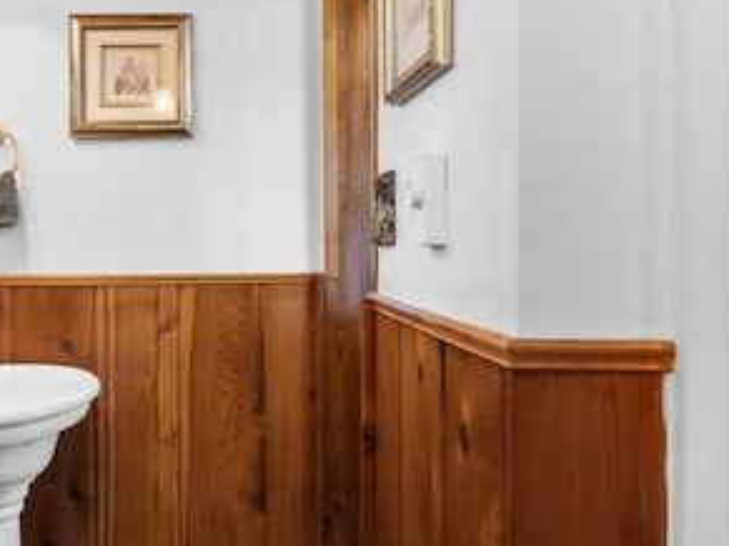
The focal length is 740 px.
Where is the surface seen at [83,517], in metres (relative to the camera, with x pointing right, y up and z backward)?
(-0.82, -0.71, -2.06)

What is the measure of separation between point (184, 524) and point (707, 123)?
5.92 ft

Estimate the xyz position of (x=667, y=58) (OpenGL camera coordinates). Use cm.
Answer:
(32, 23, -86)

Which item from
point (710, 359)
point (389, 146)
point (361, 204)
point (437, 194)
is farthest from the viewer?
point (361, 204)

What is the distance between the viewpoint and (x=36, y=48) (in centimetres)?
203

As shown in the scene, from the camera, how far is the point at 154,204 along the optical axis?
212 centimetres

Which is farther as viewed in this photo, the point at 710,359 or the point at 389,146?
the point at 389,146

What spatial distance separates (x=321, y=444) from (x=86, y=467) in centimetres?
69

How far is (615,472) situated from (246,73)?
1.65 m

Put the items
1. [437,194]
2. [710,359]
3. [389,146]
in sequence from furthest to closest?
1. [389,146]
2. [437,194]
3. [710,359]

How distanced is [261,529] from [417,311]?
1.25 m

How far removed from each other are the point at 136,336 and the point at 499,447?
4.83ft

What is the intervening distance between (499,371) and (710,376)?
20cm

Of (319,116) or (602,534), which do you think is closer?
(602,534)

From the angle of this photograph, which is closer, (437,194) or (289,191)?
(437,194)

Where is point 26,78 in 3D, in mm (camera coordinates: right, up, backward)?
(-1003, 576, -2027)

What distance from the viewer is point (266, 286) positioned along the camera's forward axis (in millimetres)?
2158

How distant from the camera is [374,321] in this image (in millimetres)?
1569

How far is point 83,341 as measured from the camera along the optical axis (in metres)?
2.06

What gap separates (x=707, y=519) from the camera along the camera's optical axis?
0.85 meters

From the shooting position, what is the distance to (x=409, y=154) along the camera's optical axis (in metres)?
1.26

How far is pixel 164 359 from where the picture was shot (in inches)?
82.5

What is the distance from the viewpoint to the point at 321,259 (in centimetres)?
217
